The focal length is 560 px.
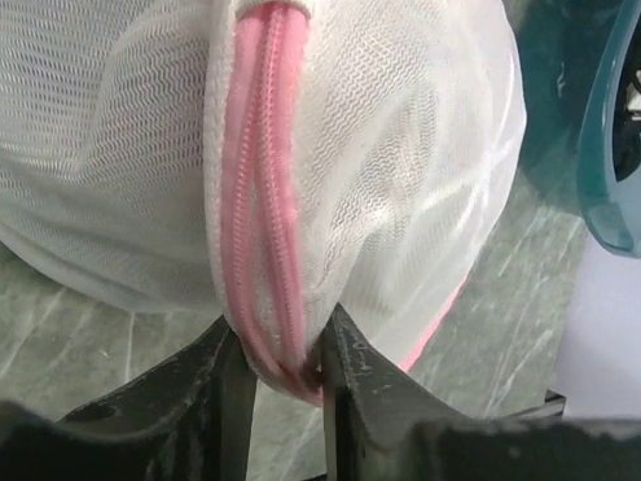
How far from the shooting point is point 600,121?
1.097ft

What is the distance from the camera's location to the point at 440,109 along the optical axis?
13.2 centimetres

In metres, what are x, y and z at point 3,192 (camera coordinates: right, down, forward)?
(-0.088, -0.013, 0.153)

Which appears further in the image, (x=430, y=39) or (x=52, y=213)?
(x=52, y=213)

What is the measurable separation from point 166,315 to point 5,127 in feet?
0.406

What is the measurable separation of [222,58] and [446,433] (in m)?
0.084

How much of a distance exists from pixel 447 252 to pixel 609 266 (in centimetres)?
56.2

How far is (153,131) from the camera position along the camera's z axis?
0.401ft

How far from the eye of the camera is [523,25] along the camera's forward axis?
1.330 ft

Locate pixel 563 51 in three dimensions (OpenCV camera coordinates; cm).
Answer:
(18.0, -14.0, 41.4)

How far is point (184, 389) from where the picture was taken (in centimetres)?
8.5

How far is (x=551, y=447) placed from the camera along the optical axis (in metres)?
0.033

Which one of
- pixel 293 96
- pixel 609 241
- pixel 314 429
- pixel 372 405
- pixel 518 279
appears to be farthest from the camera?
pixel 518 279

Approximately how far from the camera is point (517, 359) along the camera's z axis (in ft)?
1.762

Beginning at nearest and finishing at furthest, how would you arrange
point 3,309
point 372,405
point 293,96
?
point 372,405 → point 293,96 → point 3,309

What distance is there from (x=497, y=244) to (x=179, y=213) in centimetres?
36.8

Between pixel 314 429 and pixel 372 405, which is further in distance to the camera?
pixel 314 429

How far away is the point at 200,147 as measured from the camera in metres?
0.120

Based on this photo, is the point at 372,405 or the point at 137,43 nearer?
the point at 372,405

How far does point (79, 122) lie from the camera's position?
0.130 meters

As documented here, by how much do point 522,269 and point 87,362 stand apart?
0.391 m

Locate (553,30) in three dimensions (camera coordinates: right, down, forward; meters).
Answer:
(0.174, -0.156, 0.417)

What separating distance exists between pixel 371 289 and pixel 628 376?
1.944ft
